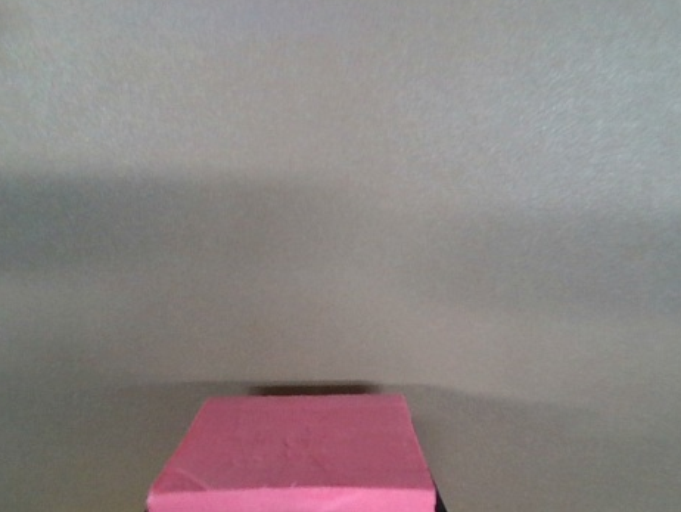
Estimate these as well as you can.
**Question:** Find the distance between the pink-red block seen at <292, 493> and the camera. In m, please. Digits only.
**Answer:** 0.109

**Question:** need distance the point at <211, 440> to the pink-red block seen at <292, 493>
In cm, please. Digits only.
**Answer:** 3.1

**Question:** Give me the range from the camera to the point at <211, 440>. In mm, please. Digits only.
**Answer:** 132

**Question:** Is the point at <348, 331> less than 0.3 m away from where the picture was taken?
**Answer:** Yes

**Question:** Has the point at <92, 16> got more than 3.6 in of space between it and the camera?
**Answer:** Yes

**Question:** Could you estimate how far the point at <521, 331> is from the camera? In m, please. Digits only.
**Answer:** 0.182

